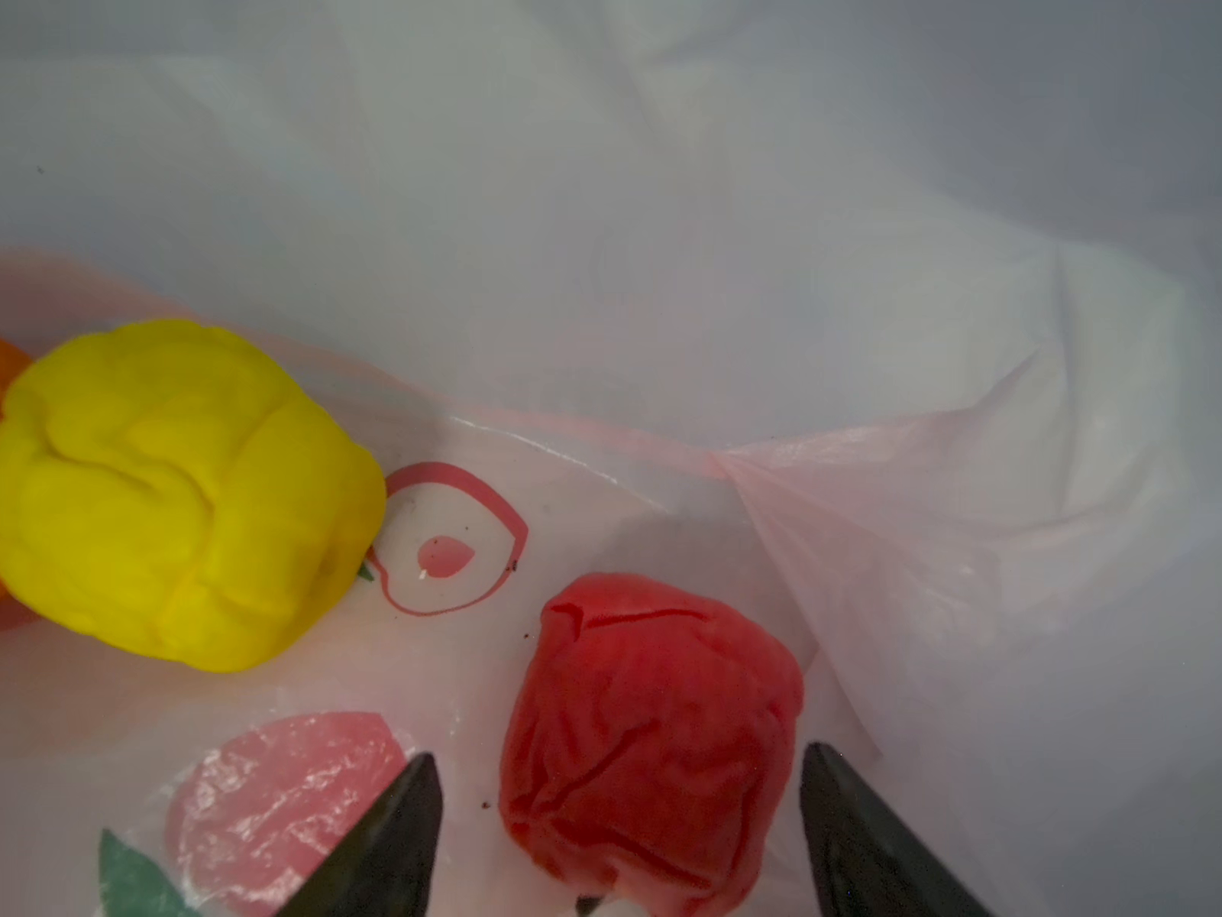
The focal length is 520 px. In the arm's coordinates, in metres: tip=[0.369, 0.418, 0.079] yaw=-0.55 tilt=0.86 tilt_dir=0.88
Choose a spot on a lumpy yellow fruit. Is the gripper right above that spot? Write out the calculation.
Lumpy yellow fruit: at (181, 491)
Where the gripper would land: (578, 747)
Offset right in the picture ≈ -0.086 m
Offset up in the picture ≈ 0.049 m
Picture right, in the arm's axes = (cos(yaw), sin(yaw)) = (cos(-0.55), sin(-0.55)) = (0.853, -0.523)
Picture up, in the arm's axes = (-sin(yaw), cos(yaw)) = (0.523, 0.853)
Move = offset right × picture right + offset up × picture up = -0.086 × (0.853, -0.523) + 0.049 × (0.523, 0.853) = (-0.048, 0.087) m
New position = tip + move = (0.369, 0.418) + (-0.048, 0.087) = (0.321, 0.505) m
Length of the move = √((-0.048)² + 0.087²) = 0.099 m
Lined up (within 0.02 m)? 0.099 ≥ 0.02, so no
